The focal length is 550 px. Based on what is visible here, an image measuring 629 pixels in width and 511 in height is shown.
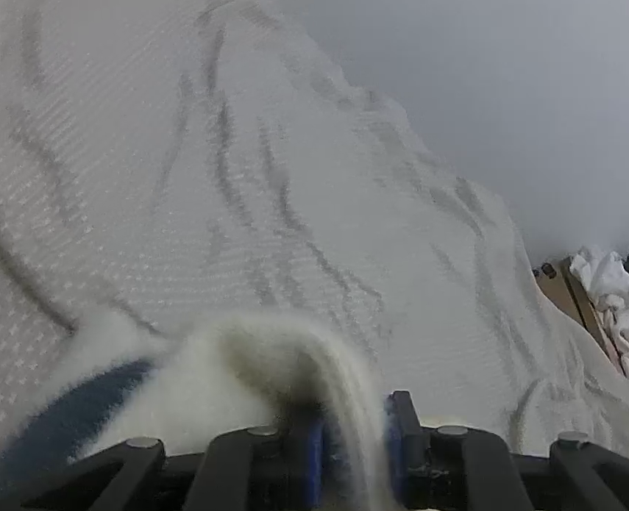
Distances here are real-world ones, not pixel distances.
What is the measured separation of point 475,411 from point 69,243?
32.1 cm

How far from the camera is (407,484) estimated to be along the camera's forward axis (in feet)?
0.330

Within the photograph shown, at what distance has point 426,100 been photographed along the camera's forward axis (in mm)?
1090

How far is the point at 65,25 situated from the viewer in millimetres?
283

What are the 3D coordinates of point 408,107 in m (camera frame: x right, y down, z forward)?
(0.192, -0.309, 1.102)

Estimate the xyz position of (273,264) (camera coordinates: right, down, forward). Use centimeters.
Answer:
(-2.3, 0.5, 30.0)

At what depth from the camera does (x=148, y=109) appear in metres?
0.308

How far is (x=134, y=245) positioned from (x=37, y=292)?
69mm

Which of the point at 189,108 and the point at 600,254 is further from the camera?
the point at 600,254

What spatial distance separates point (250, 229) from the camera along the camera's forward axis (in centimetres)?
30.5

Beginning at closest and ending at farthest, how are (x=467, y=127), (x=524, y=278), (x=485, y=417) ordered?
(x=485, y=417) < (x=524, y=278) < (x=467, y=127)

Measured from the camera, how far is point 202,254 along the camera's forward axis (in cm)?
26.5

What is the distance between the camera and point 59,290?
0.177 metres

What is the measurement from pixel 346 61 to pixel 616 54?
565mm

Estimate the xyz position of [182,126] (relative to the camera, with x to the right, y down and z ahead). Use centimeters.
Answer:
(-8.1, -7.9, 32.4)

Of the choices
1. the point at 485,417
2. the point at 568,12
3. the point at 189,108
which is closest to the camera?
the point at 189,108

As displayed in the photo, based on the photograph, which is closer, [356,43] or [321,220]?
[321,220]

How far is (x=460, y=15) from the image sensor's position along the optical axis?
38.73 inches

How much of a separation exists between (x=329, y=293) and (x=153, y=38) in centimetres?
21.9

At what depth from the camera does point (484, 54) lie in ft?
3.344

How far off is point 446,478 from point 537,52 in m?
1.090

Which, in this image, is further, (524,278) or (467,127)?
(467,127)

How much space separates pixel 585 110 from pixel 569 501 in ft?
3.775
